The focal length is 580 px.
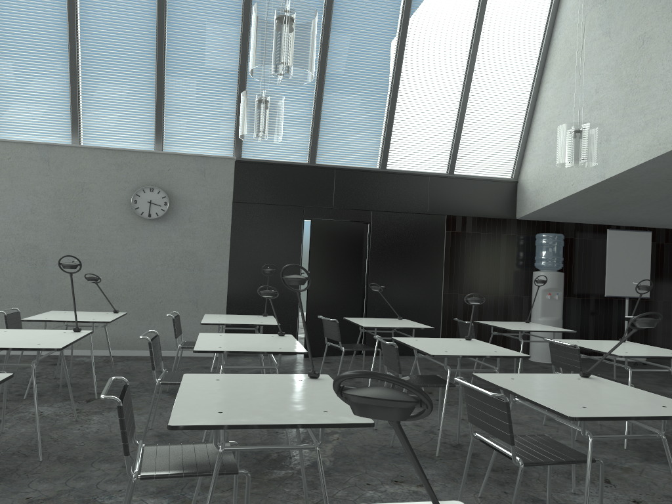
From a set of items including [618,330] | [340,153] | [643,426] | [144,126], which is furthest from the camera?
[618,330]

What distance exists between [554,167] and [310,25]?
17.1 ft

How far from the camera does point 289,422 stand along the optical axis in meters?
1.99

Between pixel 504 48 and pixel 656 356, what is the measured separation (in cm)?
502

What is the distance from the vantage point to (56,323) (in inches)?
273

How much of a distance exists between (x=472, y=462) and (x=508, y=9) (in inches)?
244

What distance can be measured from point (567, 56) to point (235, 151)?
4424 millimetres

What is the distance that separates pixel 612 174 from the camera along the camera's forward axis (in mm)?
6365

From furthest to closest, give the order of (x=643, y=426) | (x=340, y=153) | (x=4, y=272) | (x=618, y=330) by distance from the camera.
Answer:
(x=618, y=330) > (x=340, y=153) > (x=4, y=272) > (x=643, y=426)

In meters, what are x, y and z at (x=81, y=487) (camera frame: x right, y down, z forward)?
(-1.33, 1.22, 3.03)

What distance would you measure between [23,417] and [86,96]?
4269 millimetres

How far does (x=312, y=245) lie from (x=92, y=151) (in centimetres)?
293

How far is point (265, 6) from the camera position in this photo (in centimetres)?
315

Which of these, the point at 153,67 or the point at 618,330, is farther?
the point at 618,330

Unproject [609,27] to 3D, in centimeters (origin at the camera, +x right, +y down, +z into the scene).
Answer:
(312, -256, 662)

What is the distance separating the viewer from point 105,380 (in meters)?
5.65

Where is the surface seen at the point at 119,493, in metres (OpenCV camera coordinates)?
(-1.11, 1.23, 2.98)

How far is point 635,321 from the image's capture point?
8.82ft

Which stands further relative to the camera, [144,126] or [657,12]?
[144,126]

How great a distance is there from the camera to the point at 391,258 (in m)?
8.00

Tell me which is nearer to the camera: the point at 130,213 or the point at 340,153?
the point at 130,213

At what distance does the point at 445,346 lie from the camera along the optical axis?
4158mm

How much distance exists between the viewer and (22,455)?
136 inches
